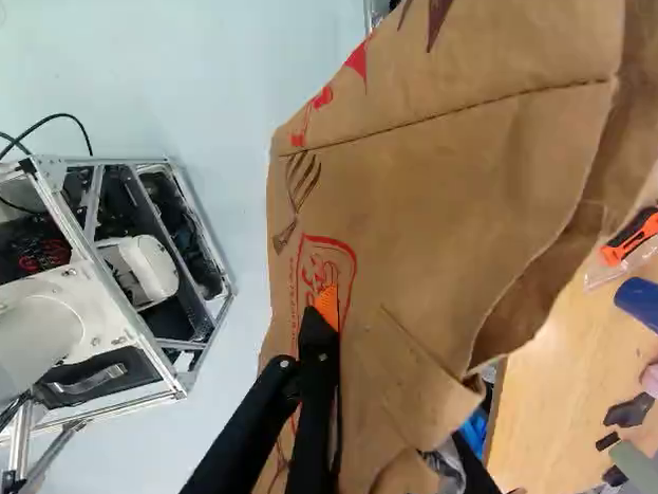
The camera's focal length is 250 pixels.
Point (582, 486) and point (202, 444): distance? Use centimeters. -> 171.2
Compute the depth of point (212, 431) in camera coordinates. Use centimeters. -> 137.0
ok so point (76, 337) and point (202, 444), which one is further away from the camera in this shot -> point (202, 444)
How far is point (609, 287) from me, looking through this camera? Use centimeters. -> 41.1
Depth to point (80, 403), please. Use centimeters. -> 58.7
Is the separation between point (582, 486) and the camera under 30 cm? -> no
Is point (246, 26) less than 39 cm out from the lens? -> no
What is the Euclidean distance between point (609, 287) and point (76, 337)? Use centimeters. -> 97.2
